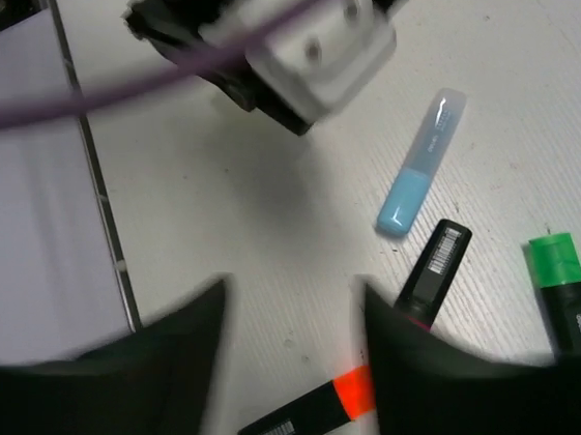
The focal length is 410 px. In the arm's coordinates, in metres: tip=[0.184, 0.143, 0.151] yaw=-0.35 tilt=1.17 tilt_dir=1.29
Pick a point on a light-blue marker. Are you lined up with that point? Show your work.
Light-blue marker: at (407, 194)
Going straight down, the gripper lands at: (330, 317)
Offset right in the picture ~ 0.055 m
Offset up in the picture ~ 0.082 m
Picture right, in the arm's axes = (cos(yaw), sin(yaw)) = (cos(-0.35), sin(-0.35)) = (0.939, -0.343)
Picture up, in the arm's axes = (-sin(yaw), cos(yaw)) = (0.343, 0.939)
Move = offset right * picture right + offset up * picture up = 0.055 * (0.939, -0.343) + 0.082 * (0.343, 0.939) = (0.080, 0.058) m
Target = tip + move = (0.184, 0.143) + (0.080, 0.058) = (0.264, 0.201) m
Distance to move = sqrt(0.080**2 + 0.058**2) = 0.099 m
Lined up (within 0.02 m)? 0.099 >= 0.02, so no
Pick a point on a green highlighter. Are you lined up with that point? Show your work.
Green highlighter: at (559, 277)
Going straight down, the gripper lands at: (330, 317)
Offset right in the picture ~ 0.147 m
Offset up in the picture ~ 0.023 m
Picture right, in the arm's axes = (cos(yaw), sin(yaw)) = (cos(-0.35), sin(-0.35)) = (0.939, -0.343)
Picture up, in the arm's axes = (-sin(yaw), cos(yaw)) = (0.343, 0.939)
Move = offset right * picture right + offset up * picture up = 0.147 * (0.939, -0.343) + 0.023 * (0.343, 0.939) = (0.146, -0.029) m
Target = tip + move = (0.184, 0.143) + (0.146, -0.029) = (0.330, 0.114) m
Distance to move = sqrt(0.146**2 + (-0.029)**2) = 0.149 m
Lined up (within 0.02 m)? 0.149 >= 0.02, so no
